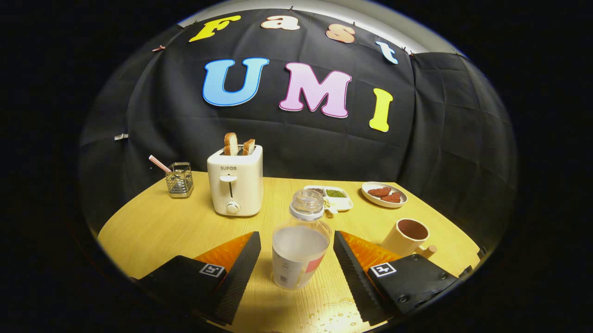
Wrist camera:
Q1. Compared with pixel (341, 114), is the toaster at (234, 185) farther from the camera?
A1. no

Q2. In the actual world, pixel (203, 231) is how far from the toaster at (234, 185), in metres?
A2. approximately 0.140 metres

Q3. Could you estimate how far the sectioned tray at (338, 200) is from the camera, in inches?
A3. approximately 18.9 inches

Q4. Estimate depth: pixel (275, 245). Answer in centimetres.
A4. approximately 13.5 centimetres

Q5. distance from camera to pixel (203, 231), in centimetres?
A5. approximately 25.2 centimetres

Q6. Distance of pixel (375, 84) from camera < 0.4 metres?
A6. no

